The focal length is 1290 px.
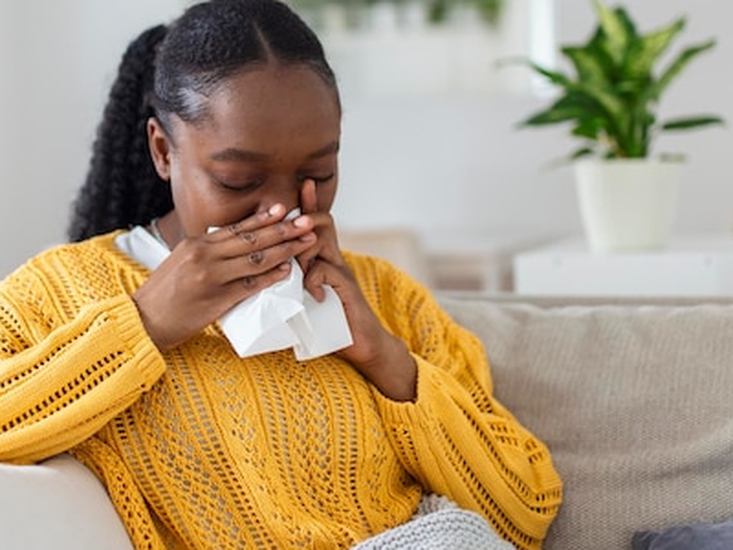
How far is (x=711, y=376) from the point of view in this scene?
5.13 feet

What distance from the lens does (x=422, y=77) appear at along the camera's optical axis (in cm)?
412

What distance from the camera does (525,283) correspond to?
2431 millimetres

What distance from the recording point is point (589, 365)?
1606 mm

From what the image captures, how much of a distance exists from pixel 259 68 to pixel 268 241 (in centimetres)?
18

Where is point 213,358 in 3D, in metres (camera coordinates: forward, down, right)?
(1.35, 0.09, -0.16)

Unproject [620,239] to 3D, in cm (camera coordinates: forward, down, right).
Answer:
(238, -7, 47)

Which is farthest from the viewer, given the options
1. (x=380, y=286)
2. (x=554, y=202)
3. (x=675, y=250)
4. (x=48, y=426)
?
(x=554, y=202)

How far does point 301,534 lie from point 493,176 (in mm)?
2896

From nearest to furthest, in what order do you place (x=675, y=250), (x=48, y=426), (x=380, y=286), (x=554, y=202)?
1. (x=48, y=426)
2. (x=380, y=286)
3. (x=675, y=250)
4. (x=554, y=202)

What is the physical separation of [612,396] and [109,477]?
0.62 m

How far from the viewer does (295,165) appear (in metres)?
1.32

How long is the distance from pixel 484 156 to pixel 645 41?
1.71 m

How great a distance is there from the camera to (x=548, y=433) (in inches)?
62.1

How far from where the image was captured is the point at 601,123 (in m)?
2.40

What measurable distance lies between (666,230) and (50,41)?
2.78 meters

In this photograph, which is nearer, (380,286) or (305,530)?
(305,530)

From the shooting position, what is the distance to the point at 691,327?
1.62 metres

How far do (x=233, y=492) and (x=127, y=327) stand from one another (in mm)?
195

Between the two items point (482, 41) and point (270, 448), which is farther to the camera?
point (482, 41)

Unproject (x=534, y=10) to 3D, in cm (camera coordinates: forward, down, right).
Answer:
(397, -81, 52)

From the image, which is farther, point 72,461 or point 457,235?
point 457,235

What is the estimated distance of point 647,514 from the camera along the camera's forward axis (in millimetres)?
1483
